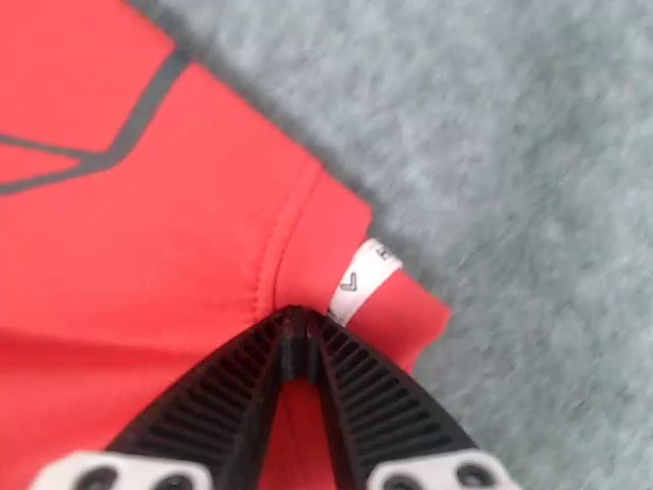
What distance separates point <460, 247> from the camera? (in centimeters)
14.3
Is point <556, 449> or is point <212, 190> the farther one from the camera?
point <556, 449>
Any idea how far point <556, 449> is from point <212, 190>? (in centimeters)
14.9
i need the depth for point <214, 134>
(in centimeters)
12.3
